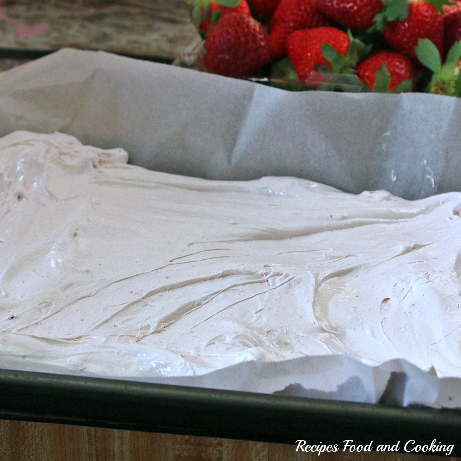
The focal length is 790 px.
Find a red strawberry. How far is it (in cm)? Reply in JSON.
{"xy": [236, 46], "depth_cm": 48.9}
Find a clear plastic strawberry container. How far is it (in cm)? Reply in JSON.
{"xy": [271, 73], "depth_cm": 51.5}
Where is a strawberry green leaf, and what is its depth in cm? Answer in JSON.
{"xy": [428, 55], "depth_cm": 47.0}
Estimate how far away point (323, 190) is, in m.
0.454
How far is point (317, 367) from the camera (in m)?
0.323
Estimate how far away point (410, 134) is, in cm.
45.0
